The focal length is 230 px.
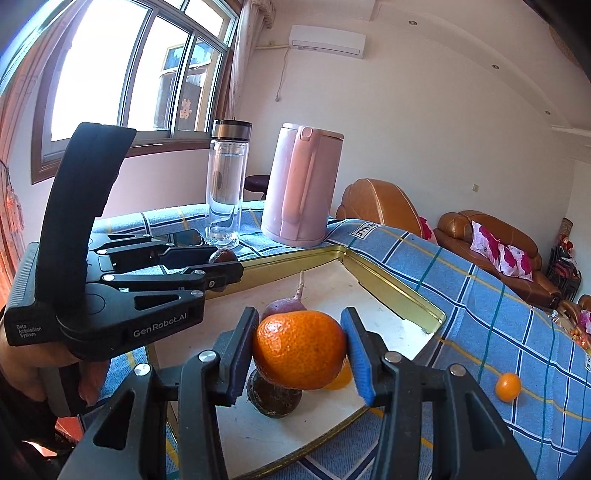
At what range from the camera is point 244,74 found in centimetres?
165.2

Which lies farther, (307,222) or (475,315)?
(307,222)

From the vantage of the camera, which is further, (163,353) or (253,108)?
(253,108)

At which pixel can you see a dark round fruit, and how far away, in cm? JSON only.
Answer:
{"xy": [273, 399], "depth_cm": 13.2}

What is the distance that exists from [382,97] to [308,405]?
103.19 inches

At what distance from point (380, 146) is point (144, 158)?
7.114 ft

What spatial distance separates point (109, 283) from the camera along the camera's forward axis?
9.1cm

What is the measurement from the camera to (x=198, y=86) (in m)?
1.511

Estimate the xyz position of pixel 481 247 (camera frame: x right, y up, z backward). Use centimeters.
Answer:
(181.9, 6.2, -171.0)

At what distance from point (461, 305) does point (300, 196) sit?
31.1cm

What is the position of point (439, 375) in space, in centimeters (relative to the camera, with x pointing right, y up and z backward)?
(5.3, -4.6, -6.4)

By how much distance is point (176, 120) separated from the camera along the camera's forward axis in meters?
1.298

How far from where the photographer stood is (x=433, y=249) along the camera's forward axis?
0.382 meters

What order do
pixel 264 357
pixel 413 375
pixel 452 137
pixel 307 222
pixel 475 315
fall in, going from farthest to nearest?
1. pixel 452 137
2. pixel 307 222
3. pixel 475 315
4. pixel 264 357
5. pixel 413 375

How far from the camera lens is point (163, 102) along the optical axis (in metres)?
1.165

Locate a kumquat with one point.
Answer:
(508, 386)

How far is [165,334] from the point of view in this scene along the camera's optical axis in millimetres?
96

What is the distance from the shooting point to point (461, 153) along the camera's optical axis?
1932mm
